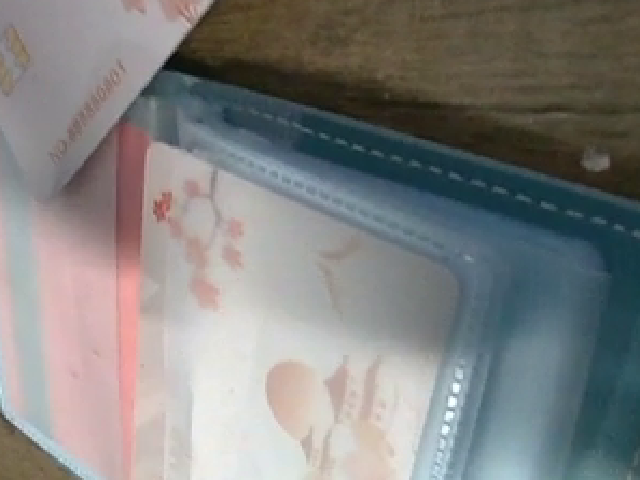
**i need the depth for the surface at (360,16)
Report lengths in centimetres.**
The depth is 11.4 centimetres.

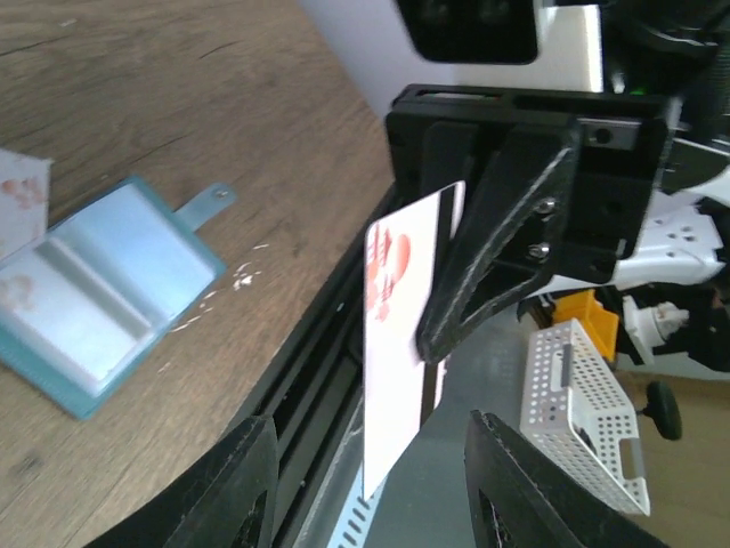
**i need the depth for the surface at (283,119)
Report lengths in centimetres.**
The depth is 51.2 centimetres.

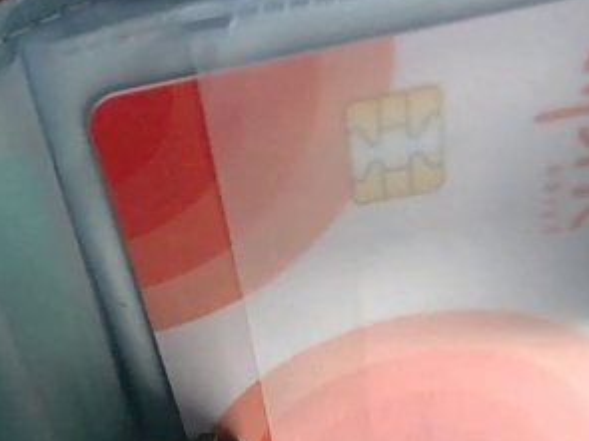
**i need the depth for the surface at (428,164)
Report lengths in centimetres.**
The depth is 7.6 centimetres.

